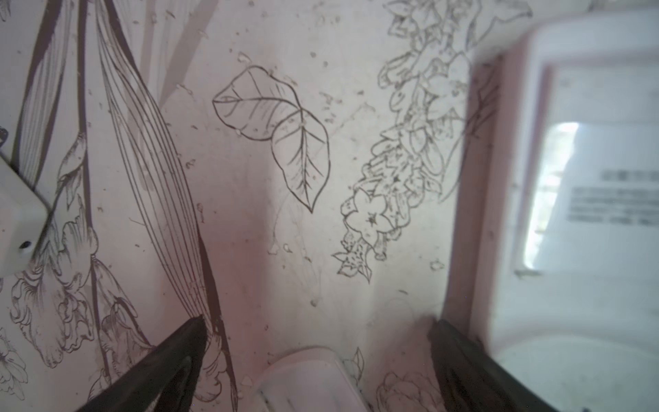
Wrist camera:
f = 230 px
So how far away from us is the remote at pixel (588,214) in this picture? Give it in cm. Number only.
6.9
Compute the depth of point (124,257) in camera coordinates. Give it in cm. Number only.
13.3
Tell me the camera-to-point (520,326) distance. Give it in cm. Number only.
7.7
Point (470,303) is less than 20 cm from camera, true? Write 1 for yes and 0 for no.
1
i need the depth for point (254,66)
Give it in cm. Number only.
10.1
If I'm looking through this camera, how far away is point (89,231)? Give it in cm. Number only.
13.8
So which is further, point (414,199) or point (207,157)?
point (207,157)
